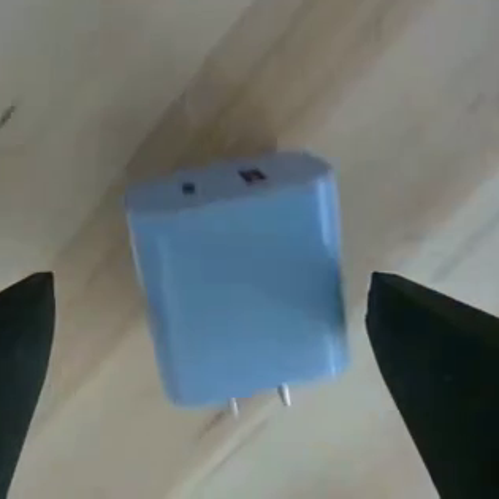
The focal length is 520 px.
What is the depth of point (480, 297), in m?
0.145
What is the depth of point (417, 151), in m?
0.128
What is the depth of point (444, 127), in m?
0.127
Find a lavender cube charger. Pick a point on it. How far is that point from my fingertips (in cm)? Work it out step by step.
Where the fingertips would meet: pixel (223, 303), depth ≈ 10.9 cm
Lavender cube charger: pixel (243, 278), depth ≈ 10.2 cm
Forward = object depth - fingertip depth = 10.2 - 10.9 = -0.7 cm
Right of the fingertips ≈ 0.3 cm
Down from the fingertips ≈ -0.6 cm
Total distance = √(forward² + right² + down²) = √((-0.7)² + 0.3² + (-0.6)²) = 1.0 cm
